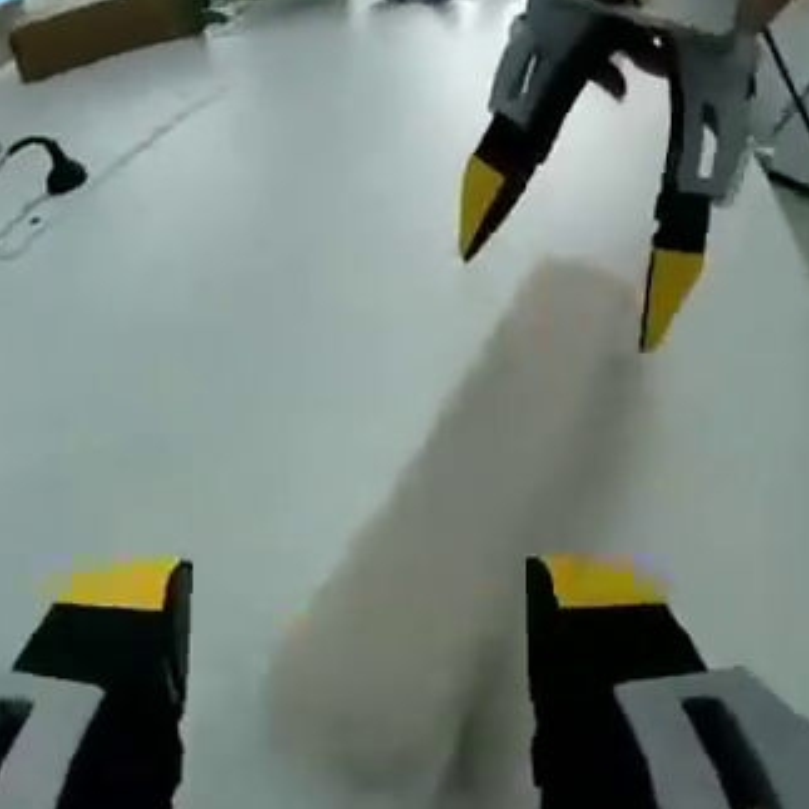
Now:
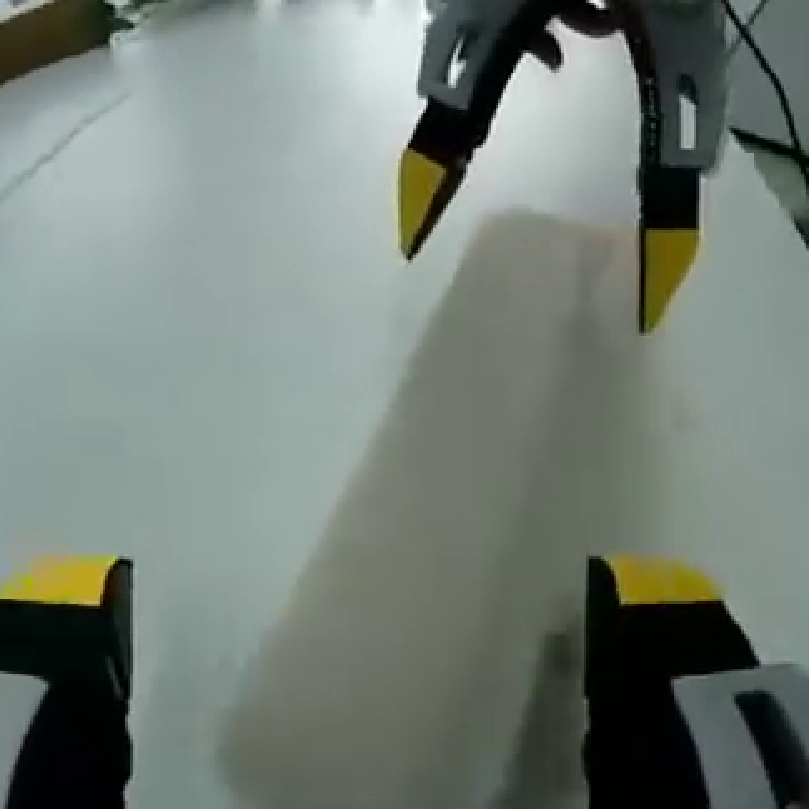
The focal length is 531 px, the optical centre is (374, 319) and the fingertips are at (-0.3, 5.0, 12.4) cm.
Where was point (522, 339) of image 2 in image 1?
[558, 369]
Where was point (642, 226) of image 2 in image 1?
[654, 248]
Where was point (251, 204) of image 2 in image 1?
[339, 211]
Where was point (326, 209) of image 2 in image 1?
[404, 224]
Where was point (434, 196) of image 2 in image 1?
[493, 202]
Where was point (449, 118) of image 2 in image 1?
[512, 132]
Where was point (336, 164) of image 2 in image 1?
[413, 178]
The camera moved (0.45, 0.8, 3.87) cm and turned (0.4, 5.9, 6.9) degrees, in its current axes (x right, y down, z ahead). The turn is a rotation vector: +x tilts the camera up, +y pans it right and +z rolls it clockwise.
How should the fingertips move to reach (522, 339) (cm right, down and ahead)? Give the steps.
Same point in image 1: (558, 369)
Lens distortion: too large to triangulate
Depth by eye ≈ 21.5 cm
Right of the camera ≈ 6.2 cm
Down from the camera ≈ 0.8 cm
From the fingertips = (right, down, depth) - fingertips = (6.2, 0.8, 21.5) - (-0.3, 5.0, 12.4) = (6.5, -4.2, 9.1) cm
Between the fingers? no
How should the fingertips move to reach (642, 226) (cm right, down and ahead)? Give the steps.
Same point in image 1: (654, 248)
Lens distortion: too large to triangulate
Depth by eye ≈ 17.5 cm
Right of the camera ≈ 9.8 cm
Down from the camera ≈ -3.4 cm
From the fingertips = (right, down, depth) - fingertips = (9.8, -3.4, 17.5) - (-0.3, 5.0, 12.4) = (10.1, -8.4, 5.1) cm
Between the fingers? no
